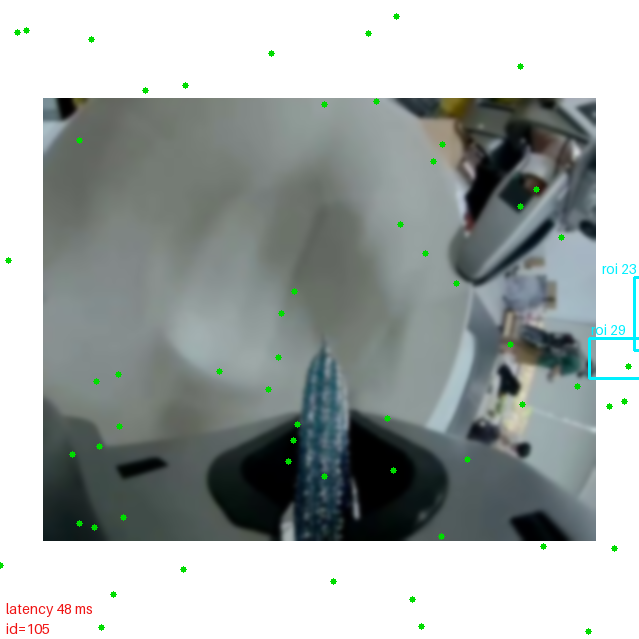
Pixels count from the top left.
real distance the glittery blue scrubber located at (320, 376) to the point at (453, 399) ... 45 centimetres
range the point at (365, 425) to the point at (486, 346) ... 53 centimetres
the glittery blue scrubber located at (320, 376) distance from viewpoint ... 9 centimetres
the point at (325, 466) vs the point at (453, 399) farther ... the point at (453, 399)
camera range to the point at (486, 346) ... 37 centimetres
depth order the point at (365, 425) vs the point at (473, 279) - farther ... the point at (473, 279)
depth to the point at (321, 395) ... 8 centimetres
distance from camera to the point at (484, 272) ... 9 centimetres
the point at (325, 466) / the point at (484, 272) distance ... 15 centimetres
